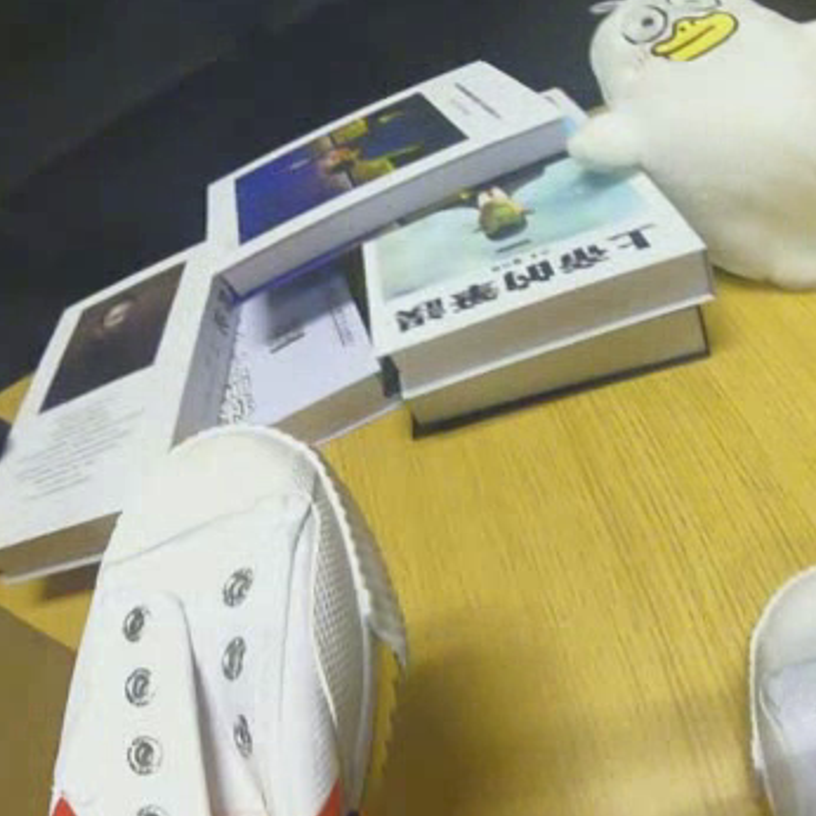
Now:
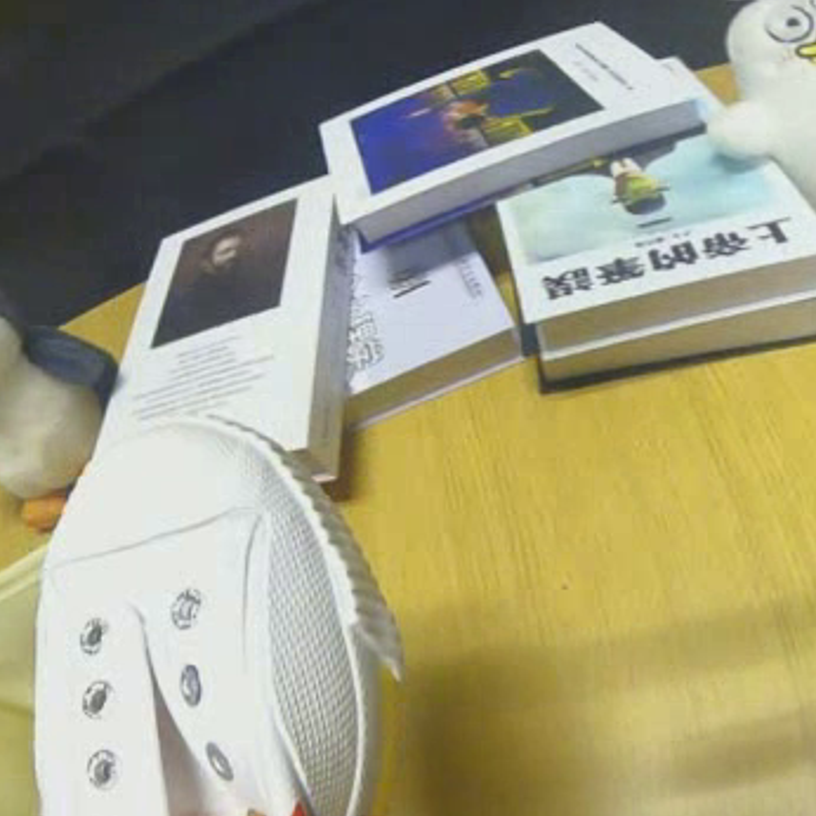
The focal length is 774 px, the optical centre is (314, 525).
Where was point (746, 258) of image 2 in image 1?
[605, 268]
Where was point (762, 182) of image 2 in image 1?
[630, 194]
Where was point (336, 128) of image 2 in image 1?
[221, 188]
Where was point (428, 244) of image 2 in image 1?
[307, 298]
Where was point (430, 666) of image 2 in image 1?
hidden
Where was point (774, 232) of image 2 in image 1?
[636, 239]
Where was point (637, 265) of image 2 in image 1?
[492, 288]
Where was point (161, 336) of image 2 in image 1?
[49, 401]
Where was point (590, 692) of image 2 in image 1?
[465, 742]
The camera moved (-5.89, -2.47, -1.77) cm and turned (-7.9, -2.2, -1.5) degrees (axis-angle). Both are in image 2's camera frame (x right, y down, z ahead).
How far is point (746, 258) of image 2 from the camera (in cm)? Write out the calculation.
In image 1: (605, 268)
Lens distortion: too large to triangulate
Depth ≈ 31.2 cm
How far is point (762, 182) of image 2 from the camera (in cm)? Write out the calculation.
In image 1: (630, 194)
Lens distortion: too large to triangulate
Depth ≈ 32.5 cm
